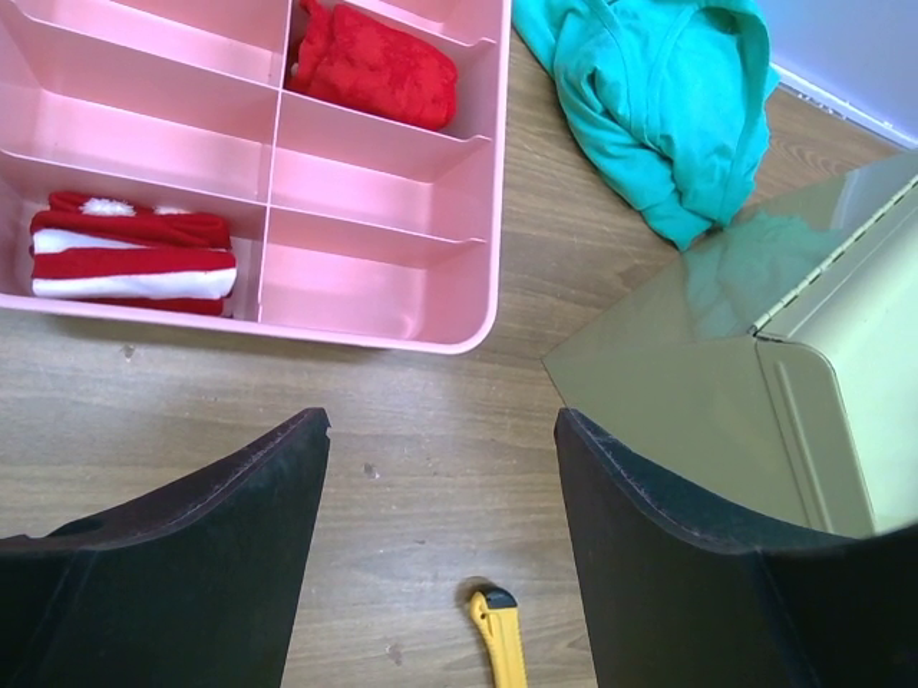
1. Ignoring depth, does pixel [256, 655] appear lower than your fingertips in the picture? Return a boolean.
True.
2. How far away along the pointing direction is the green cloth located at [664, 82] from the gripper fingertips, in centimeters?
34.7 centimeters from the fingertips.
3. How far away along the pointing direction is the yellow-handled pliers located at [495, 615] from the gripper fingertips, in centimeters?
1.9 centimeters from the fingertips.
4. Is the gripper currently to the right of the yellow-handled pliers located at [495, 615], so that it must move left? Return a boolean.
False
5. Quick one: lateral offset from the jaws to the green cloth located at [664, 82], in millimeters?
160 millimeters to the right, roughly.
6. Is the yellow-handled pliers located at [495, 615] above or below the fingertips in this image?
The yellow-handled pliers located at [495, 615] appears below the fingertips in the image.
